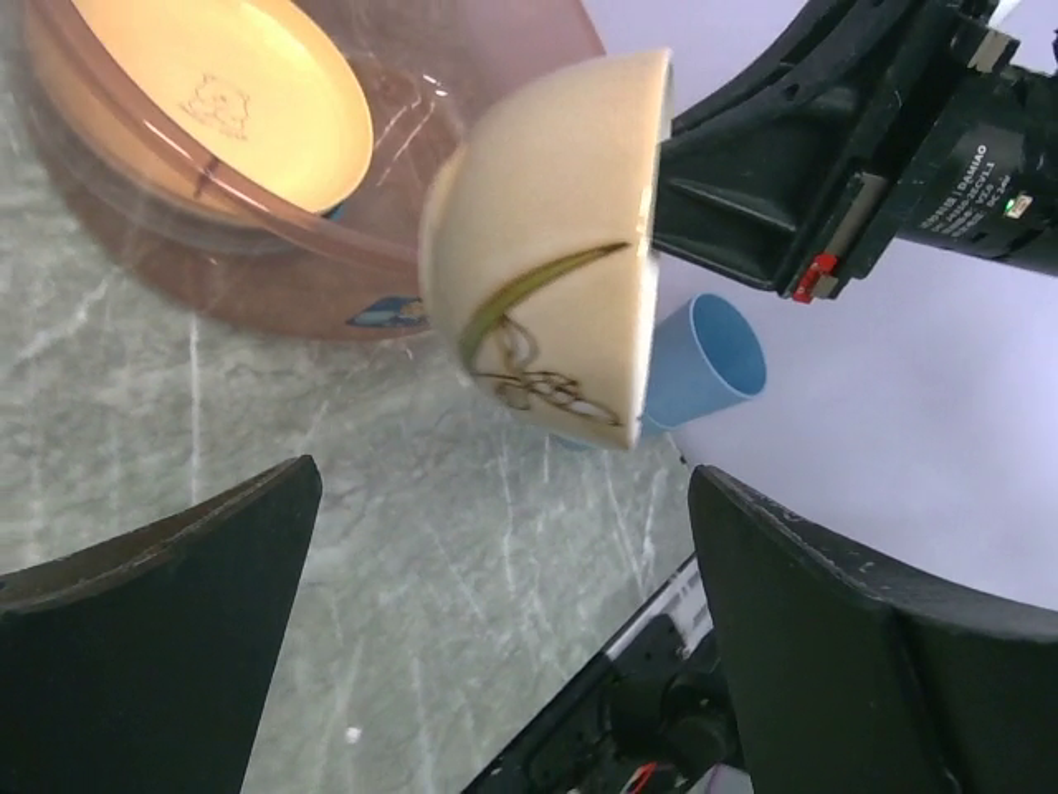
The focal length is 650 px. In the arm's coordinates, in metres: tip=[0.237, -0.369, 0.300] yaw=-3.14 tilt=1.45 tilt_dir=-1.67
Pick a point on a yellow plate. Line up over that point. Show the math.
Yellow plate: at (243, 73)
Spot straight below the gripper: (165, 637)
Error right in the image ≈ -0.065 m (measured in the arm's xy plane; from this camera angle, the point appears right of the landing spot)
Error up in the image ≈ 0.353 m
Image right, in the arm's axes = (cos(yaw), sin(yaw)) = (cos(-3.14), sin(-3.14)) = (-1.000, -0.002)
Image up, in the arm's axes = (-sin(yaw), cos(yaw)) = (0.002, -1.000)
Move = error right · image right + error up · image up = -0.065 · (-1.000, -0.002) + 0.353 · (0.002, -1.000) = (0.066, -0.353) m
Target = tip + move = (0.237, -0.369) + (0.066, -0.353) = (0.303, -0.722) m
Distance to move = √(0.066² + (-0.353)²) = 0.359 m
Lined up before moving (within 0.02 m)? 0.359 ≥ 0.02, so no
